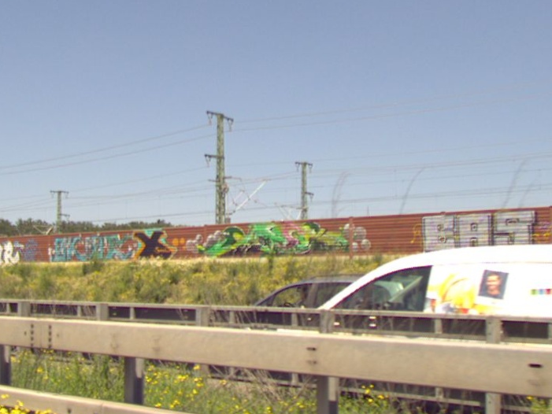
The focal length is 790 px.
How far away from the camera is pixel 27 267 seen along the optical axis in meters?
26.7

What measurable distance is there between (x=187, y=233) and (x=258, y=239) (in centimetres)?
552

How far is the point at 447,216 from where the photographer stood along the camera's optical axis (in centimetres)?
3953

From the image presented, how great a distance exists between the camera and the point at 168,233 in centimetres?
4966

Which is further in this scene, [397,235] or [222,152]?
[222,152]

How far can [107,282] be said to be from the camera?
47.9 m

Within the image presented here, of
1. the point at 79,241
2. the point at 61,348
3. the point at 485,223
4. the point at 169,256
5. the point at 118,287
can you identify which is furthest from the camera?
the point at 79,241

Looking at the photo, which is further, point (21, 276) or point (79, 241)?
point (79, 241)

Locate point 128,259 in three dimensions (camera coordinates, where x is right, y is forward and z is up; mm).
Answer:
(-9900, 51639, -3393)

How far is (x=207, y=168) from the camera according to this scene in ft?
192

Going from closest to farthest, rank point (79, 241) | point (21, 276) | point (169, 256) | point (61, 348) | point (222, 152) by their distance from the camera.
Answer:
point (61, 348) < point (21, 276) < point (169, 256) < point (79, 241) < point (222, 152)

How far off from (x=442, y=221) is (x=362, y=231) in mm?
4332

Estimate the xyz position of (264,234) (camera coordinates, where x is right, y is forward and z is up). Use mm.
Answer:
(-781, 45481, -1565)

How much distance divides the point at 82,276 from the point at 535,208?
92.7 ft

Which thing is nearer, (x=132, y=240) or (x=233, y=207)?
(x=132, y=240)

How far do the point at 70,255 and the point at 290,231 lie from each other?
61.7 ft

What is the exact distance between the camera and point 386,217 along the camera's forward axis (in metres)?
41.3

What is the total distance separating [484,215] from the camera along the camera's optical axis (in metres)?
38.5

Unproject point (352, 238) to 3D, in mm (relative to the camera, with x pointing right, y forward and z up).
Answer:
(3914, 42315, -1638)

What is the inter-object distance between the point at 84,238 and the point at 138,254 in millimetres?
5515

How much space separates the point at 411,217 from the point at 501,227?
4.43 metres

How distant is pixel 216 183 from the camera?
59525mm

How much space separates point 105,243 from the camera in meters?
53.0
